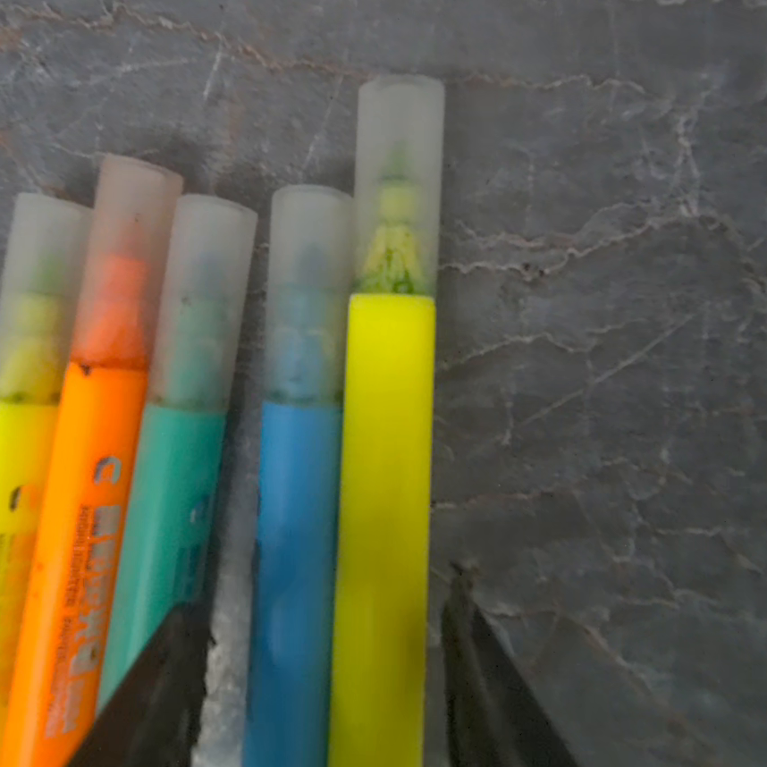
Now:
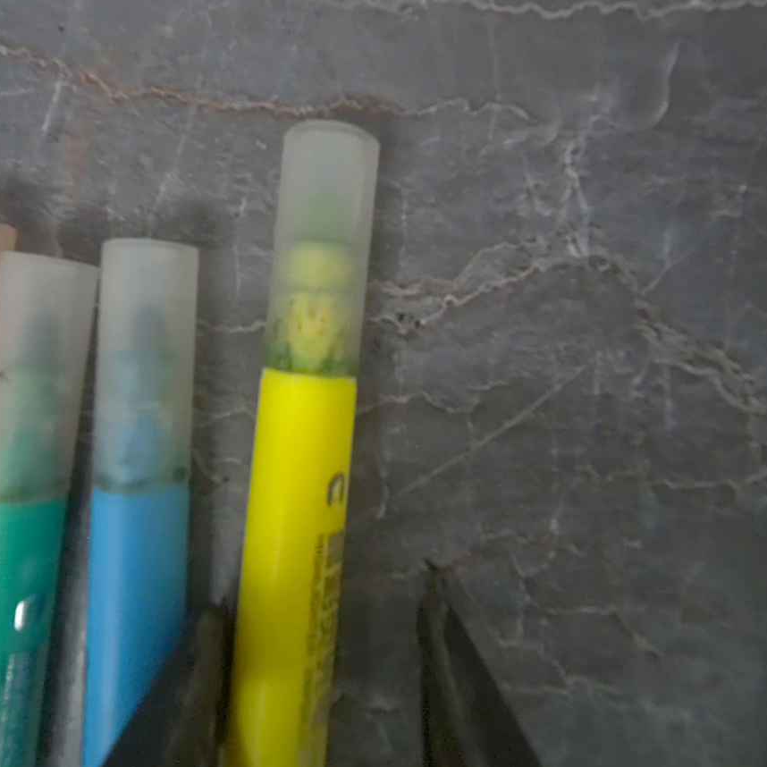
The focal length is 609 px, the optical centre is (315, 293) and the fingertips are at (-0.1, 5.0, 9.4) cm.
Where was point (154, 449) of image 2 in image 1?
[319, 370]
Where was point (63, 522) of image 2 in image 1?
[222, 437]
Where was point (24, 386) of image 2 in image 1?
[202, 311]
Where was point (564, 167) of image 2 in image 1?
[677, 137]
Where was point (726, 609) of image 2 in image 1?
out of view
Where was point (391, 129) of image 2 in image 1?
[519, 100]
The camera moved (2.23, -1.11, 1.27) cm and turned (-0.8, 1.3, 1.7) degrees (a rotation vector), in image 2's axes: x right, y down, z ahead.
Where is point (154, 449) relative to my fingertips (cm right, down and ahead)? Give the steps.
In image 1: (319, 370)
Lens distortion: small
With the camera's turn undone = (319, 370) rotated by (0.8, -1.3, -1.7) degrees = (307, 361)
Disparity in x = 307 - 154 = 153 px
Pixels from centre = 307 - 315 = -8 px
Depth = (focal length * move right - pixels from centre * move ahead) / disparity = (609 * 2.23 - (-8) * 1.27) / 153 = (1358.07 - (-10.16)) / 153 = 1368.23 / 153 = 8.9 cm
Right of the camera = (x - centre x) * depth / focal length = (154 - 315) * 8.9 / 609 = -2.4 cm
Down from the camera = (y - centre y) * depth / focal length = (449 - 293) * 8.9 / 609 = 2.3 cm
From the fingertips = (right, down, depth) - fingertips = (-2.4, 2.3, 8.9) - (-0.1, 5.0, 9.4) = (-2.3, -2.7, -0.5) cm
Would closing now pinch that exact spot? no
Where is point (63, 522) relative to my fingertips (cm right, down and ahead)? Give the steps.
In image 1: (222, 437)
Lens distortion: small
With the camera's turn undone = (222, 437) rotated by (0.8, -1.3, -1.7) degrees = (212, 431)
Disparity in x = 212 - 63 = 149 px
Pixels from centre = 212 - 315 = -103 px
Depth = (focal length * move right - pixels from centre * move ahead) / disparity = (609 * 2.23 - (-103) * 1.27) / 149 = (1358.07 - (-130.81)) / 149 = 1488.88 / 149 = 10.0 cm
Right of the camera ~ -4.2 cm
Down from the camera ~ 3.5 cm
From the fingertips = (right, down, depth) - fingertips = (-4.2, 3.5, 10.0) - (-0.1, 5.0, 9.4) = (-4.1, -1.5, 0.6) cm
Would closing now pinch that exact spot? maybe
